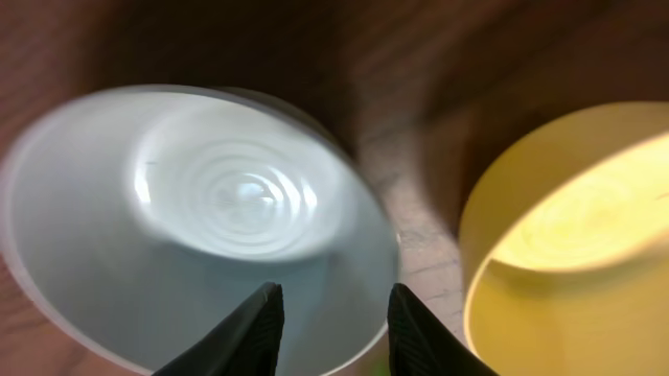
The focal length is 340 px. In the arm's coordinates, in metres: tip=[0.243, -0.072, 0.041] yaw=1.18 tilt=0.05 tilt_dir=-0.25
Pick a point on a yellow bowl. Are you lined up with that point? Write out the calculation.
Yellow bowl: at (575, 240)
Spot straight below the gripper: (331, 212)
Offset right in the image ≈ 0.106 m
Offset up in the image ≈ -0.014 m
Image right, in the arm's axes = (cos(yaw), sin(yaw)) = (cos(1.18), sin(1.18)) = (0.381, 0.925)
Image up, in the arm's axes = (-sin(yaw), cos(yaw)) = (-0.925, 0.381)
Move = offset right × image right + offset up × image up = 0.106 × (0.381, 0.925) + (-0.014) × (-0.925, 0.381) = (0.053, 0.093) m
Target = tip + move = (0.243, -0.072) + (0.053, 0.093) = (0.296, 0.021) m
Length of the move = √(0.053² + 0.093²) = 0.107 m
Lined up (within 0.02 m)? 0.107 ≥ 0.02, so no
